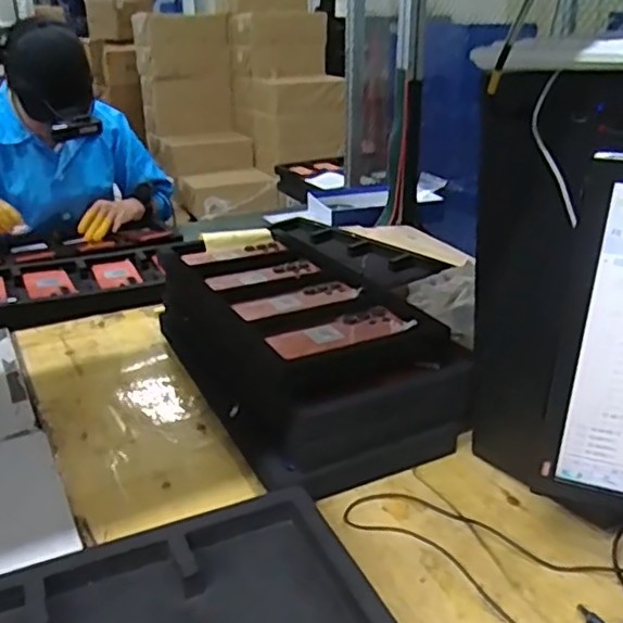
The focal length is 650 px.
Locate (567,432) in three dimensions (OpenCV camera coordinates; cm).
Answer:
(21.3, 10.1, 54.5)

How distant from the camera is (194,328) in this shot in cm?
92.7

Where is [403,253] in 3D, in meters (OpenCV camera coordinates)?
(0.185, -0.117, 1.315)

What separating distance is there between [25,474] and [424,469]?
43.6 centimetres

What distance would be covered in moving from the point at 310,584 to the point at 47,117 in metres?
1.132

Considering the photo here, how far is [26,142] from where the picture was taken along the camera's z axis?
137.3cm

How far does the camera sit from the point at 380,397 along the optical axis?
0.703m

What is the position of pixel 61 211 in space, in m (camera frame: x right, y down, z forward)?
(-0.577, -0.231, 1.506)

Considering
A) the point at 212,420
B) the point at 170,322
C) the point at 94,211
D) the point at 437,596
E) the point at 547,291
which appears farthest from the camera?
the point at 94,211

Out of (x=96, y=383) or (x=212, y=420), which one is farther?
(x=96, y=383)

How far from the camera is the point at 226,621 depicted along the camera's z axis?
1.666 feet

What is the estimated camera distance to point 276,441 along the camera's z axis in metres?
0.704

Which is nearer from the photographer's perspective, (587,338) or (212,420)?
(587,338)

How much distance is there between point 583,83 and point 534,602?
16.94 inches

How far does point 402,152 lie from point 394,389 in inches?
34.83

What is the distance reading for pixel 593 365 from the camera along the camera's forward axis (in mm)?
503

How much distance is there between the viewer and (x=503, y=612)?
0.547 m

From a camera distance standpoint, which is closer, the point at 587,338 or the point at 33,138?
the point at 587,338

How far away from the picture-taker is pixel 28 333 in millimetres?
1040

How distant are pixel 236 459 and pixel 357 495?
15.1 cm

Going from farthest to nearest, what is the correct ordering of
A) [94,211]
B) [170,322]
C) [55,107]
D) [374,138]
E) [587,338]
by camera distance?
[374,138] > [94,211] > [55,107] > [170,322] > [587,338]

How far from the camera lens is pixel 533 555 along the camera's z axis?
1.982 ft

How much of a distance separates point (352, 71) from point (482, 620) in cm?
168.3
